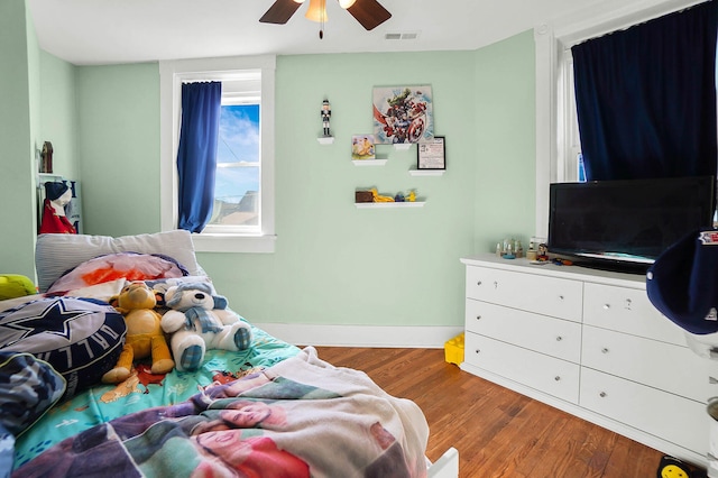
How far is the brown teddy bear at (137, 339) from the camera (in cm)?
133.7
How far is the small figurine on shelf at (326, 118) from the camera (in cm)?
295.5
